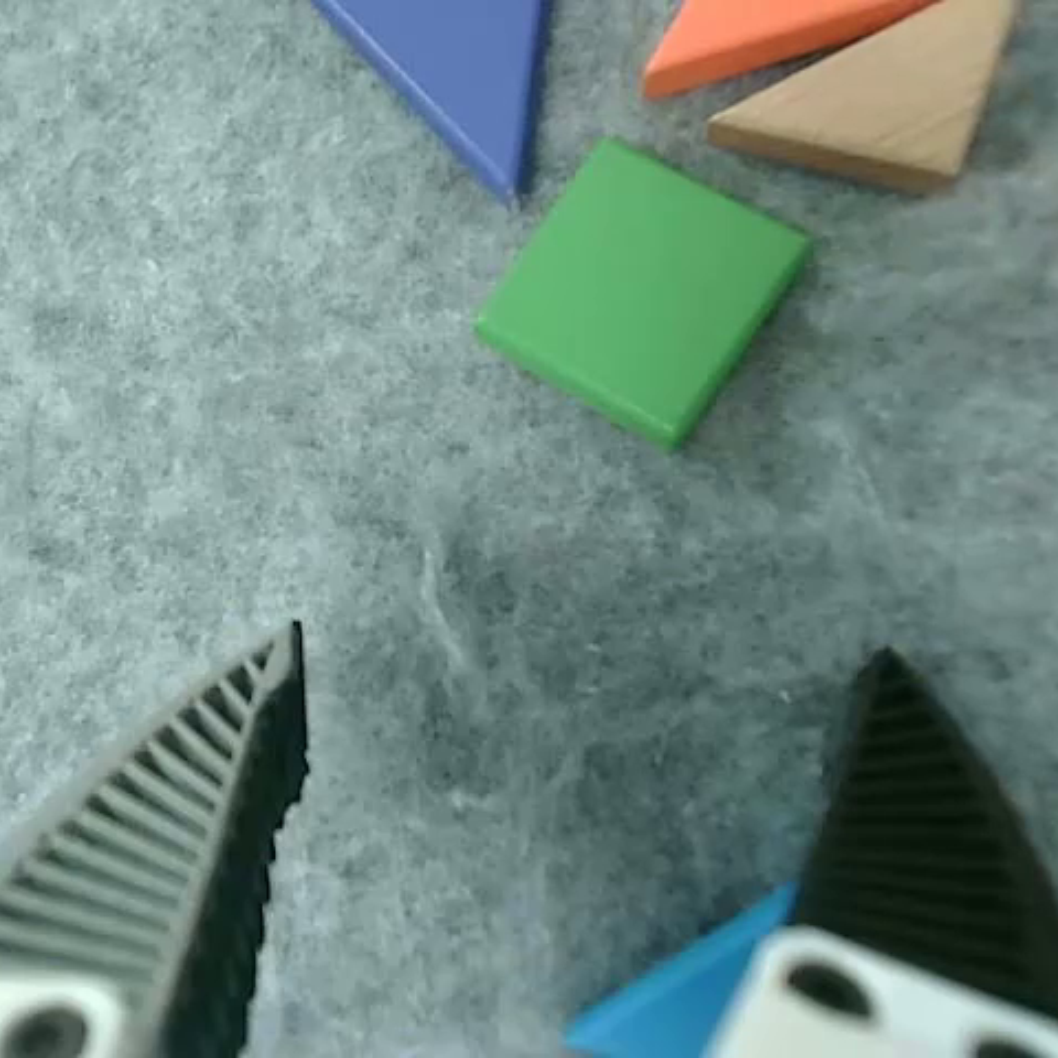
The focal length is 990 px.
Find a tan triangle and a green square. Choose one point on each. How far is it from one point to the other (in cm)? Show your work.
Tan triangle: at (887, 111), depth ≈ 14.0 cm
Green square: at (642, 287), depth ≈ 14.3 cm
Difference across the image ≈ 4.1 cm
Depth difference = 14.3 − 14.0 = 0.3 cm
Distance = √(difference across the image² + depth difference²) = √(4.1² + 0.3²) = 4.1 cm
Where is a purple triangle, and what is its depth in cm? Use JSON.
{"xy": [459, 56], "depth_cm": 15.7}
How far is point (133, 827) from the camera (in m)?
0.094
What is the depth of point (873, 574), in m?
0.138
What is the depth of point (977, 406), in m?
0.138
